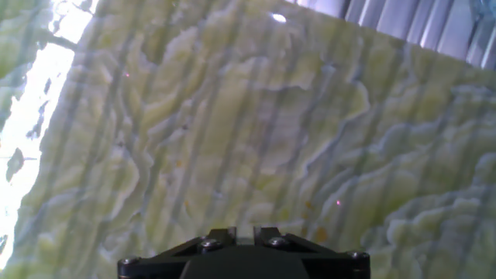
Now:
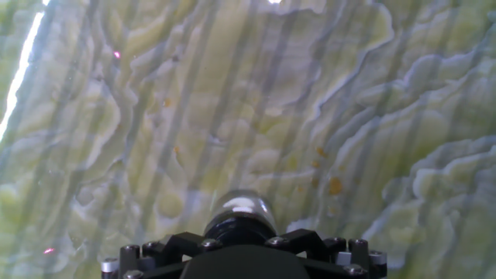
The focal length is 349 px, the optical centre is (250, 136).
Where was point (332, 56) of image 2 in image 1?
[317, 124]
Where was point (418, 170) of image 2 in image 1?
[391, 221]
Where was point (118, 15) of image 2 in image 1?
[136, 91]
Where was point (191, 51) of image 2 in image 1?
[198, 121]
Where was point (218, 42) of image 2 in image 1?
[220, 113]
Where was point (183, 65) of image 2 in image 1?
[191, 132]
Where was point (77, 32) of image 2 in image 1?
[102, 105]
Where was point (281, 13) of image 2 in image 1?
[274, 89]
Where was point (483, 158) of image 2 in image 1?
[447, 210]
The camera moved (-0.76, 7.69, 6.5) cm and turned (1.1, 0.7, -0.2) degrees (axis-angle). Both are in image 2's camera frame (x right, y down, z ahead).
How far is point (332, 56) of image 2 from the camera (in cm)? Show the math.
Match in image 1: (317, 124)
Lens distortion: small
Without the rotation = (317, 124) rotated by (-1.1, -0.7, 0.2) degrees = (313, 131)
Parallax in y = 131 − 56 = 75 px
Pixels from centre = 131 − 136 = -5 px
Depth = (focal length × move down − pixels from centre × move ahead) / parallax = (349 × 7.69 − (-5) × 6.5) / 75 = (2683.81 − (-32.5)) / 75 = 2716.31 / 75 = 36.2 cm
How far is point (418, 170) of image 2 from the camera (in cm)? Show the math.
Match in image 1: (391, 221)
Lens distortion: small
Without the rotation = (391, 221) rotated by (-1.1, -0.7, 0.2) degrees = (386, 228)
Parallax in y = 228 − 170 = 58 px
Pixels from centre = 228 − 136 = 92 px
Depth = (focal length × move down − pixels from centre × move ahead) / parallax = (349 × 7.69 − 92 × 6.5) / 58 = (2683.81 − 598) / 58 = 2085.81 / 58 = 36.0 cm
